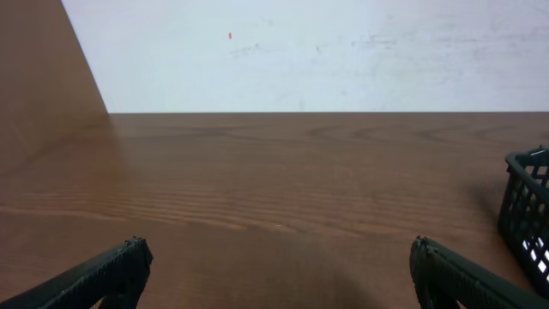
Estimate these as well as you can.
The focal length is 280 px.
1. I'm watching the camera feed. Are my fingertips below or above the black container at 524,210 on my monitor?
Below
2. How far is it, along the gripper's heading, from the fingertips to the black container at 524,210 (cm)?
13.7 centimeters
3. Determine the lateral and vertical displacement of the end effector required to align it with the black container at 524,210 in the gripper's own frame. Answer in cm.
Right by 23.1 centimeters, down by 8.7 centimeters
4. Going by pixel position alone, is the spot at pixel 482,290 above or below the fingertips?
Below
